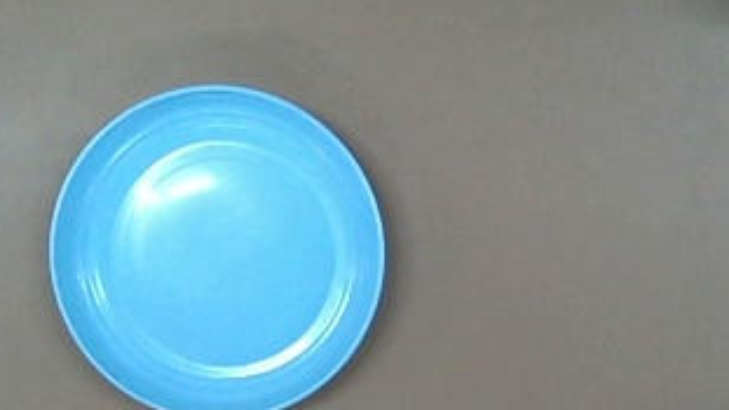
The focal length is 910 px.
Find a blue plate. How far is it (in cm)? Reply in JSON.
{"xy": [216, 247], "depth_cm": 55.1}
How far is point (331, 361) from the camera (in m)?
0.543
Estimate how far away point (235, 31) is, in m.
0.547
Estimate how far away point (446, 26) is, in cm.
54.4
